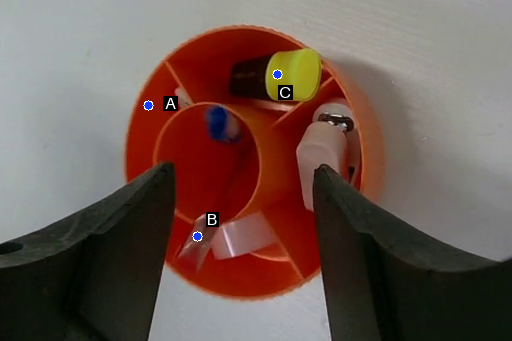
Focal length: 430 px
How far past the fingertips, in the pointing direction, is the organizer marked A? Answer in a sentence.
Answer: The forward offset of the organizer marked A from the gripper's fingertips along the gripper's axis is 95 millimeters.
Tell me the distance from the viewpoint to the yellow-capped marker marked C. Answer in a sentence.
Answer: Measured from the camera, the yellow-capped marker marked C is 219 millimeters away.
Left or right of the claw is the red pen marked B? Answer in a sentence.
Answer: With the gripper as reference, the red pen marked B sits to the left.
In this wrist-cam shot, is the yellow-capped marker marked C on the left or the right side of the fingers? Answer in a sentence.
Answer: With respect to the fingers, the yellow-capped marker marked C is located on the right.
